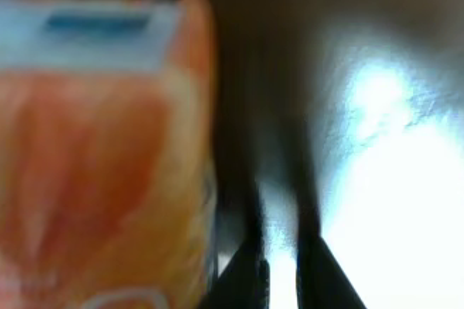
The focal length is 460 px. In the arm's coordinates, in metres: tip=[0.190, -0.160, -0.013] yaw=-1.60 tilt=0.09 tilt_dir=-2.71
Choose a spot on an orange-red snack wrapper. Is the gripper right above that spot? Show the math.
Orange-red snack wrapper: pixel (17, 101)
Going straight down, the gripper lands at: (276, 257)
Offset right in the image ≈ -0.037 m
Offset up in the image ≈ 0.044 m
Image right, in the arm's axes = (cos(yaw), sin(yaw)) = (cos(-1.60), sin(-1.60)) = (-0.029, -1.000)
Image up, in the arm's axes = (-sin(yaw), cos(yaw)) = (1.000, -0.029)
Move = offset right × image right + offset up × image up = -0.037 × (-0.029, -1.000) + 0.044 × (1.000, -0.029) = (0.045, 0.036) m
New position = tip + move = (0.190, -0.160) + (0.045, 0.036) = (0.235, -0.124) m
Distance to move = √(0.045² + 0.036²) = 0.058 m
Lined up (within 0.02 m)? 0.058 ≥ 0.02, so no
